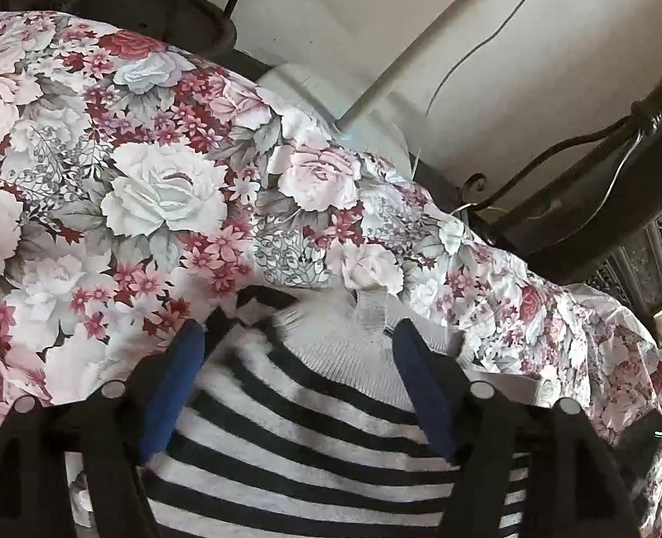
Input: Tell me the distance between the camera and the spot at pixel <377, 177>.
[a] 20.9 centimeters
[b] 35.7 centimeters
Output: [b]
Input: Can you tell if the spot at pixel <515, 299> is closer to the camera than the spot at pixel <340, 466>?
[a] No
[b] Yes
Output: [a]
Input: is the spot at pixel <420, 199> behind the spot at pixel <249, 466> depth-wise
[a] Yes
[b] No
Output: [a]
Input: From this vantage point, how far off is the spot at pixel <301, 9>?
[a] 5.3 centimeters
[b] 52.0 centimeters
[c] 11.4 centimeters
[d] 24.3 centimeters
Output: [b]
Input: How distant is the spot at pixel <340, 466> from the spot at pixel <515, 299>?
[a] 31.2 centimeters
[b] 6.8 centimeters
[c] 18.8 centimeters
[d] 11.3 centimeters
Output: [a]
